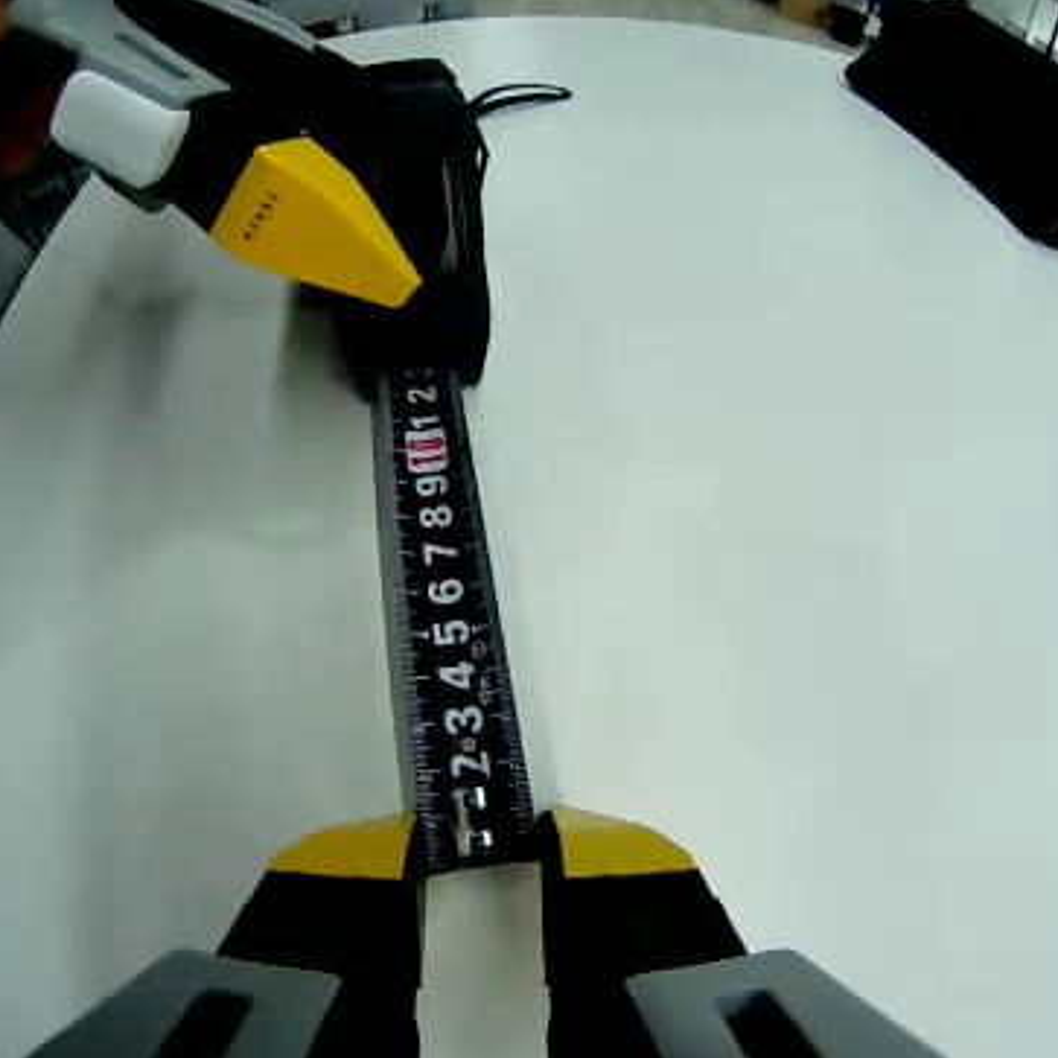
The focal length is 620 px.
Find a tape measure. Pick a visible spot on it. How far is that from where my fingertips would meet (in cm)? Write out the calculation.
Where the fingertips would meet: pixel (483, 807), depth ~ 12.5 cm
Tape measure: pixel (456, 709), depth ~ 12.3 cm
Ahead = object depth - fingertip depth = 12.3 - 12.5 = -0.2 cm
Right of the fingertips ~ -0.6 cm
Down from the fingertips ~ -2.4 cm
Straight-line distance = sqrt(ahead**2 + right**2 + down**2) = sqrt((-0.2)**2 + (-0.6)**2 + (-2.4)**2) = 2.5 cm
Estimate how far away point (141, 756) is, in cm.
13.5
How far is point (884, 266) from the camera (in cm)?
21.3
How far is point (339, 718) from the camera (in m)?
0.14
